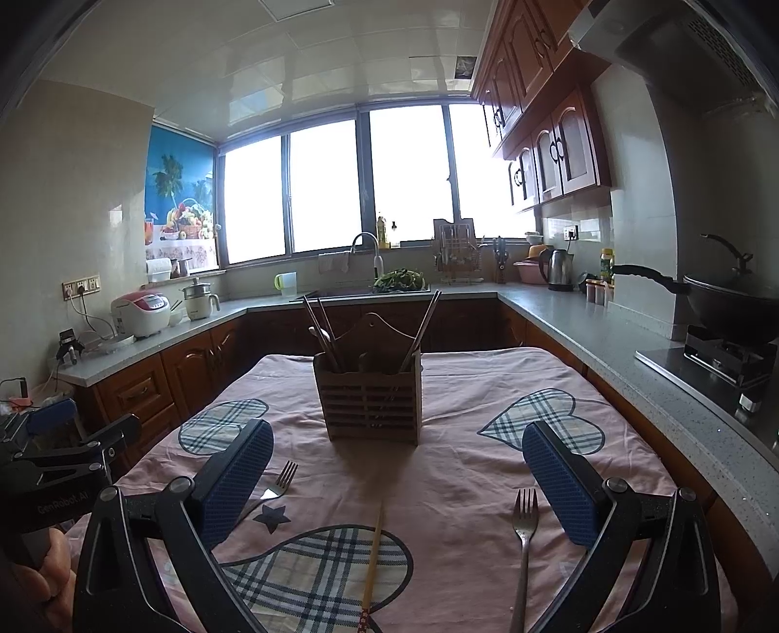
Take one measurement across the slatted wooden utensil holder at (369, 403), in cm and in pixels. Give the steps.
Actual span ~ 18.8 cm
Edge pixels: (367, 314), (367, 438)
Apparent span = 438 - 314 = 124 px
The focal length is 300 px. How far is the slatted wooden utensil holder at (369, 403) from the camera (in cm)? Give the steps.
Distance = focal length * actual span / apparent span = 300 * 18.8 / 124 = 45.5 cm
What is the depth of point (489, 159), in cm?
187.0
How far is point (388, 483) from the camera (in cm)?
33.9
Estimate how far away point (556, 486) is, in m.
0.077
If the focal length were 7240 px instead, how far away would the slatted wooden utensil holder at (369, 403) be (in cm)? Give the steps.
Distance = focal length * actual span / apparent span = 7240 * 18.8 / 124 = 1097.7 cm
